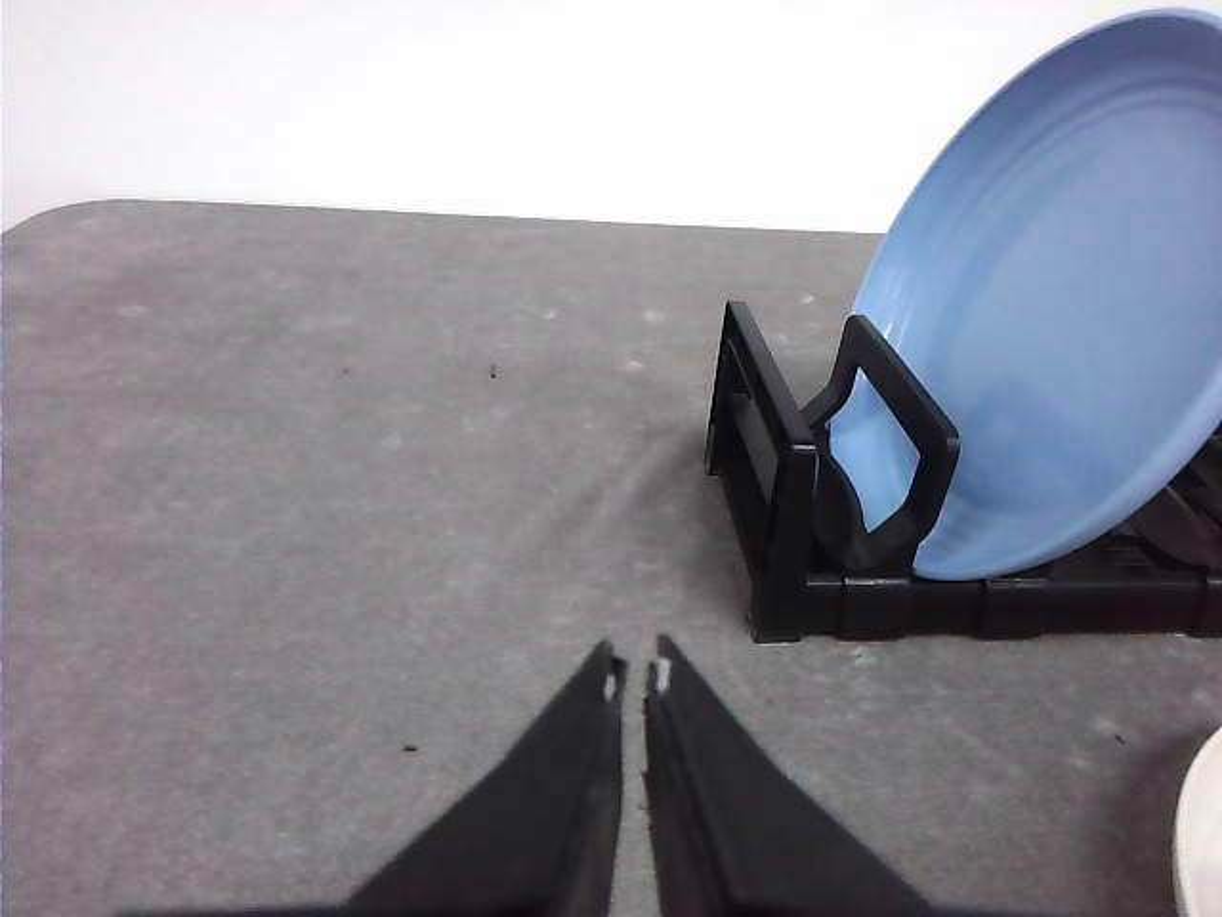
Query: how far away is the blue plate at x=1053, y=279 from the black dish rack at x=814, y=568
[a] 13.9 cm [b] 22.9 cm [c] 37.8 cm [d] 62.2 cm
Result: a
